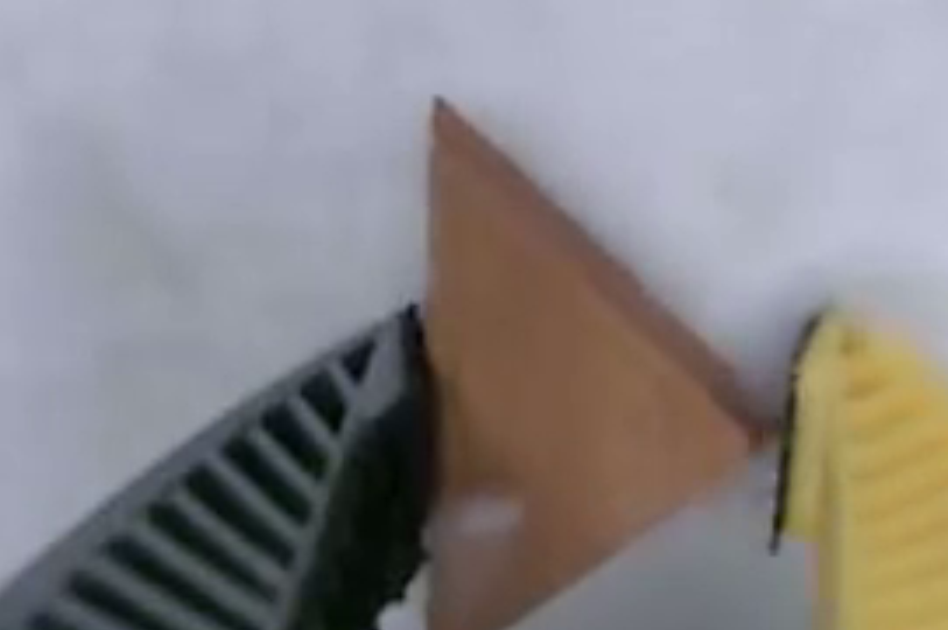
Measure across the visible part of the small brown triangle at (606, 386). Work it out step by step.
Actual size ~ 2.3 cm
Edges: (439, 388), (743, 385)
Apparent size = sqrt((743 - 439)**2 + (388 - 385)**2) = 304 px
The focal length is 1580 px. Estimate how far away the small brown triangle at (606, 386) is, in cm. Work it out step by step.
Distance = focal length * actual size / apparent size = 1580 * 2.3 / 304 = 12.0 cm
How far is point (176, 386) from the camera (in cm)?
12.7
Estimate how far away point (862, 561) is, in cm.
9.8
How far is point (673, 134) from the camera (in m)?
0.116
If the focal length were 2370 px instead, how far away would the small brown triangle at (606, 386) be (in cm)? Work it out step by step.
Distance = focal length * actual size / apparent size = 2370 * 2.3 / 304 = 17.9 cm
